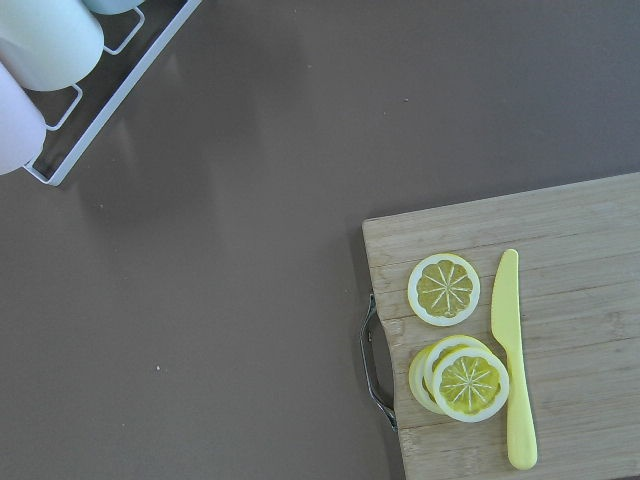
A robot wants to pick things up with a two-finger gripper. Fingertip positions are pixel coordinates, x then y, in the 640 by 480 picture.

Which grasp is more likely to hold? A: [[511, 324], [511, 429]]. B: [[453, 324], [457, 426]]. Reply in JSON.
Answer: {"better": "B", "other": "slips"}

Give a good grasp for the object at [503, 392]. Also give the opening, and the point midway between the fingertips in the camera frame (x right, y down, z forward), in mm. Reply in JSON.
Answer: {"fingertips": [[456, 325], [457, 424]], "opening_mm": 79, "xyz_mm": [110, 106, 373]}

